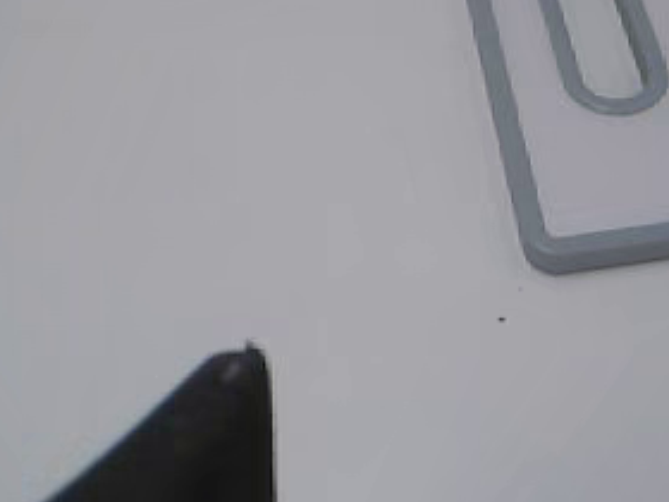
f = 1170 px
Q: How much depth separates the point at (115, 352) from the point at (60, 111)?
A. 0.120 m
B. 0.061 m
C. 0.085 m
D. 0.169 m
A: B
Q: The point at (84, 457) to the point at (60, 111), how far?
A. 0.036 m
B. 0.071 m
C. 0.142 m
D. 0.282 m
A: C
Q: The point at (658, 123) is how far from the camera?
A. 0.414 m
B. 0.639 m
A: A
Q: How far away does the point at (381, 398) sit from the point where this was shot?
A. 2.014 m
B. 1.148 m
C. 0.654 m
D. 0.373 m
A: D
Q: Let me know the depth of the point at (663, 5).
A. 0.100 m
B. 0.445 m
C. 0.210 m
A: B
